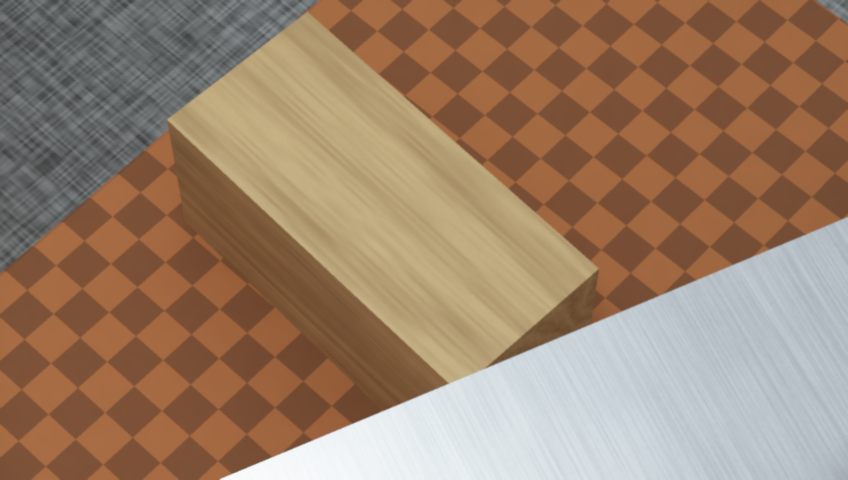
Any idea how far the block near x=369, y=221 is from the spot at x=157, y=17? about 129.3 centimeters
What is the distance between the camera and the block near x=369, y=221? about 67.8 centimeters
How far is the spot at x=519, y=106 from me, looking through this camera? about 77.3 centimeters
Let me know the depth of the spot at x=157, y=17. about 194.1 centimeters
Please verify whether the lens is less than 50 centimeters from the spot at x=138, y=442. no
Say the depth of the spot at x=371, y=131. about 69.4 centimeters
